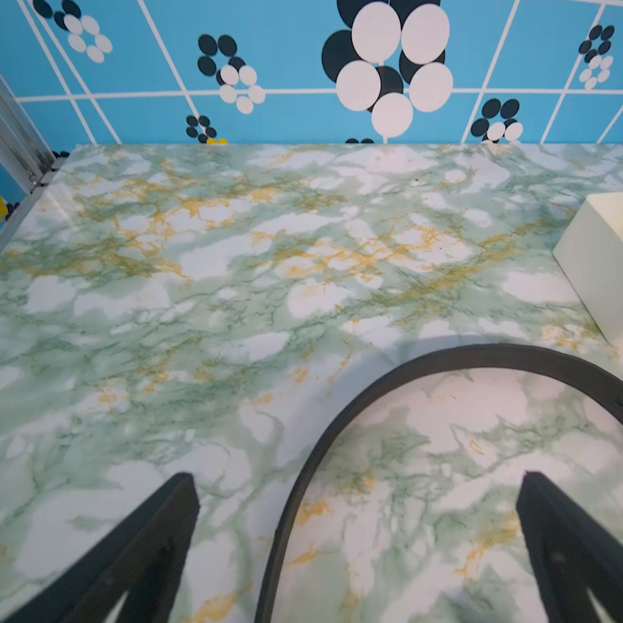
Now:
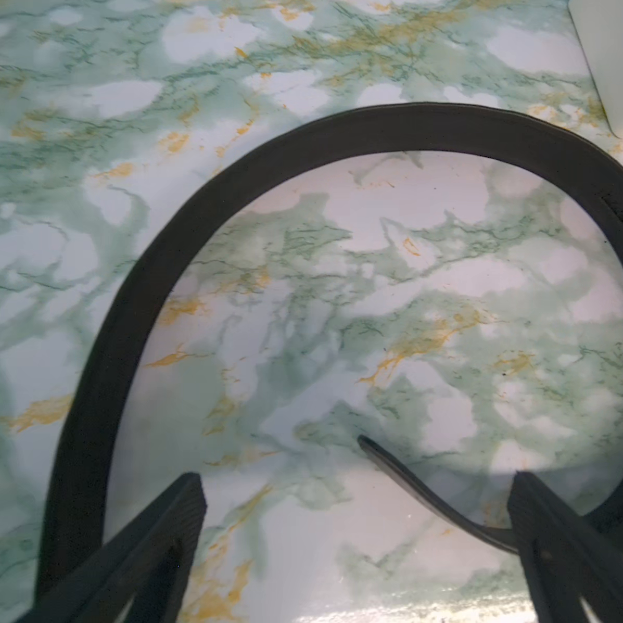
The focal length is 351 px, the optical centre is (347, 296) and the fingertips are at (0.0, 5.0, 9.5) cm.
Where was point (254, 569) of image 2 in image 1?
out of view
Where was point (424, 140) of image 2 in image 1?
[472, 362]
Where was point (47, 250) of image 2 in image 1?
[216, 465]
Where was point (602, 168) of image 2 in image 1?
[608, 380]
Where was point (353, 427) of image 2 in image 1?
[456, 619]
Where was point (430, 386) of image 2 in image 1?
[513, 575]
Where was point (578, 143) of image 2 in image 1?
[584, 364]
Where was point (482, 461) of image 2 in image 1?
out of view
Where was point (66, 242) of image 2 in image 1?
[229, 458]
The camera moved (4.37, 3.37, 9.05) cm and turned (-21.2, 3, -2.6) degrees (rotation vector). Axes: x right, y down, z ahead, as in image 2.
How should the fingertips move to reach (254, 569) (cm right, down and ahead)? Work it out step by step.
Match in image 1: out of view, so can't triangulate
Estimated depth: about 15.4 cm
Right of the camera: about -4.1 cm
Down from the camera: about 11.3 cm
From the fingertips = (right, down, depth) - fingertips = (-4.1, 11.3, 15.4) - (0.0, 5.0, 9.5) = (-4.1, 6.3, 5.9) cm
If I closed now, would that point be between the fingertips? no
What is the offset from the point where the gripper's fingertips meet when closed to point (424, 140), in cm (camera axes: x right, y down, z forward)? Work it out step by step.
Match in image 1: (472, 362)
Lens distortion: small, but non-square pixels can throw off triangulation
Estimated depth: about 21.2 cm
Right of the camera: about 4.7 cm
Down from the camera: about -8.8 cm
From the fingertips = (right, down, depth) - fingertips = (4.7, -8.8, 21.2) - (0.0, 5.0, 9.5) = (4.7, -13.8, 11.7) cm
If I closed now, would that point be between the fingertips? no
